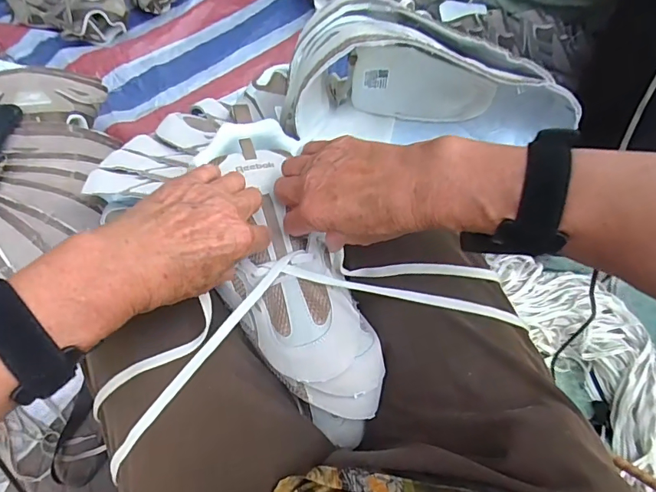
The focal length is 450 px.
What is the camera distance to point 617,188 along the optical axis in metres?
0.242

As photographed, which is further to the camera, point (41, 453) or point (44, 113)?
point (41, 453)

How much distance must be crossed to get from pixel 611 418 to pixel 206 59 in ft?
3.622

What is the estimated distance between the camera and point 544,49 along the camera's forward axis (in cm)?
92.8

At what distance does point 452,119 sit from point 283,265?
24.2 cm

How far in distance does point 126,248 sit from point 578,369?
0.791m

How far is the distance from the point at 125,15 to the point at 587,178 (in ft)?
3.613

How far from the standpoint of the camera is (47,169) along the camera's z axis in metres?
0.556

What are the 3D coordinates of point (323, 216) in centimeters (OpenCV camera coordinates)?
(-0.4, -2.0, 31.2)

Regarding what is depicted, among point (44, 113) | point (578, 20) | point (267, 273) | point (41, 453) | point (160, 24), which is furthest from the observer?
point (160, 24)

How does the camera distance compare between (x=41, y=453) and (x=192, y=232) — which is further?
(x=41, y=453)

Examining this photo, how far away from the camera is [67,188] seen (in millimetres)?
557

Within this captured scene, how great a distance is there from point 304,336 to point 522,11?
896 mm

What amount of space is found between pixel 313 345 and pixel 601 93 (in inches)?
29.34

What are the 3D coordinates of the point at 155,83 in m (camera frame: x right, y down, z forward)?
(-0.409, -0.386, 1.034)

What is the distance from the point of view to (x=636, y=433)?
28.65 inches

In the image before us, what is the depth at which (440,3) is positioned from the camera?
0.945m

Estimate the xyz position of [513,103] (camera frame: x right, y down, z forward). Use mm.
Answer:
(177, -136, 445)

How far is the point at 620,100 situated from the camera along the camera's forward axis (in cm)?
76.2

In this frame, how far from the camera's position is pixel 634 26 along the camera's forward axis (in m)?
0.730

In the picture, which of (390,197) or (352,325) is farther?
(352,325)

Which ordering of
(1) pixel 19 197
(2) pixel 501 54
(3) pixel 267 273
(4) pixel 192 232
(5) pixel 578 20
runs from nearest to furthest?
(4) pixel 192 232, (3) pixel 267 273, (2) pixel 501 54, (1) pixel 19 197, (5) pixel 578 20

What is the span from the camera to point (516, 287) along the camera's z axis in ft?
2.514
